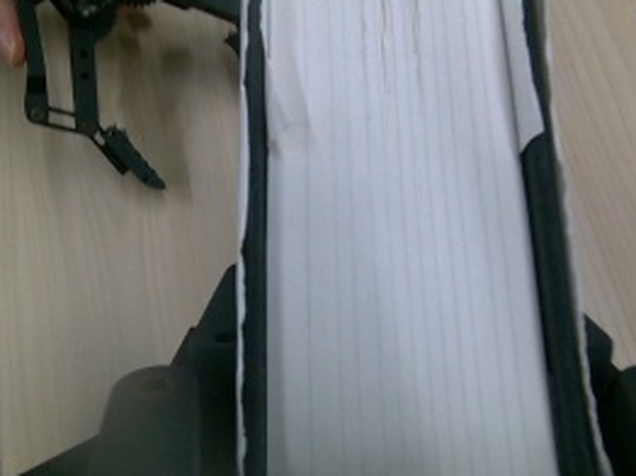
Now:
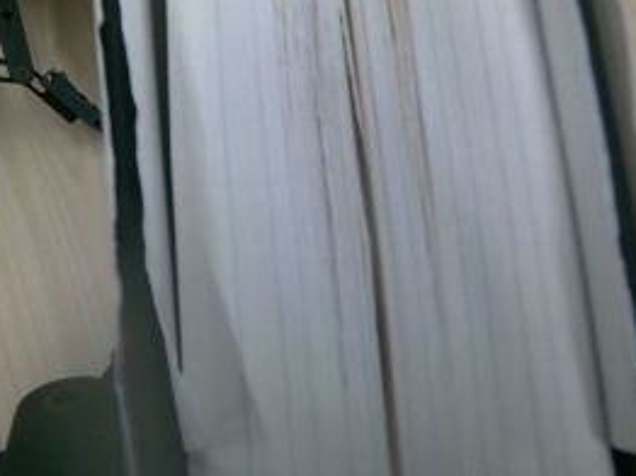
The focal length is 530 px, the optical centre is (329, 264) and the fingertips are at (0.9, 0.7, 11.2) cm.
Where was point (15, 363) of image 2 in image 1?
[29, 385]
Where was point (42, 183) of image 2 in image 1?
[85, 225]
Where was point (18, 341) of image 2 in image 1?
[35, 364]
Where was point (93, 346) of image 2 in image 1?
[106, 375]
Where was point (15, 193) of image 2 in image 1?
[59, 231]
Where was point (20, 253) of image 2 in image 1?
[53, 286]
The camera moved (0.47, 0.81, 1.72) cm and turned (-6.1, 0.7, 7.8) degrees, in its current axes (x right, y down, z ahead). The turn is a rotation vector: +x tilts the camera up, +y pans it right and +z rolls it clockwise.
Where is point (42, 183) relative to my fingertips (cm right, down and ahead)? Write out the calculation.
Match in image 1: (85, 225)
Lens distortion: small
With the camera's turn undone = (85, 225) rotated by (6.1, -0.7, -7.8) degrees = (68, 202)
Parallax in x = 68 - 42 = 26 px
Pixels from centre = 68 - 329 = -261 px
Depth = (focal length × move right - pixels from centre × move ahead) / parallax = (530 × 0.47 - (-261) × 1.72) / 26 = (249.1 - (-448.92)) / 26 = 698.02 / 26 = 26.8 cm
Right of the camera = (x - centre x) × depth / focal length = (42 - 329) × 26.8 / 530 = -14.5 cm
Down from the camera = (y - centre y) × depth / focal length = (183 - 264) × 26.8 / 530 = -4.1 cm
Offset = (right, down, depth) - fingertips = (-14.5, -4.1, 26.8) - (0.9, 0.7, 11.2) = (-15.4, -4.8, 15.6) cm
Is that point where the fingertips would close? no
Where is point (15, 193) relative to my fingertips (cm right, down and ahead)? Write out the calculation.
Match in image 1: (59, 231)
Lens distortion: small
With the camera's turn undone = (59, 231) rotated by (6.1, -0.7, -7.8) degrees = (43, 212)
Parallax in x = 43 - 15 = 28 px
Pixels from centre = 43 - 329 = -286 px
Depth = (focal length × move right - pixels from centre × move ahead) / parallax = (530 × 0.47 - (-286) × 1.72) / 28 = (249.1 - (-491.92)) / 28 = 741.02 / 28 = 26.5 cm
Right of the camera = (x - centre x) × depth / focal length = (15 - 329) × 26.5 / 530 = -15.7 cm
Down from the camera = (y - centre y) × depth / focal length = (193 - 264) × 26.5 / 530 = -3.5 cm
Offset = (right, down, depth) - fingertips = (-15.7, -3.5, 26.5) - (0.9, 0.7, 11.2) = (-16.6, -4.2, 15.3) cm
Is that point where the fingertips would close? no
